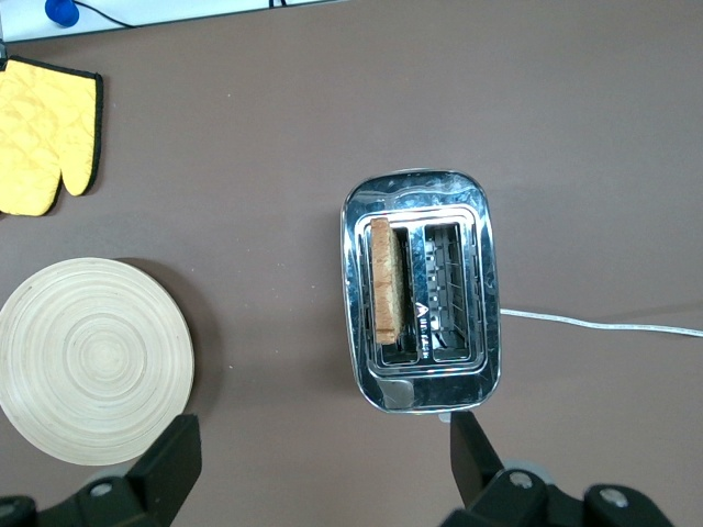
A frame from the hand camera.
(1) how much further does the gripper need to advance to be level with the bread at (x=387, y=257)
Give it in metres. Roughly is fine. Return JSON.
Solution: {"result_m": 0.24}
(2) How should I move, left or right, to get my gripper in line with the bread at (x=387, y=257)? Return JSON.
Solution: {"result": "right"}
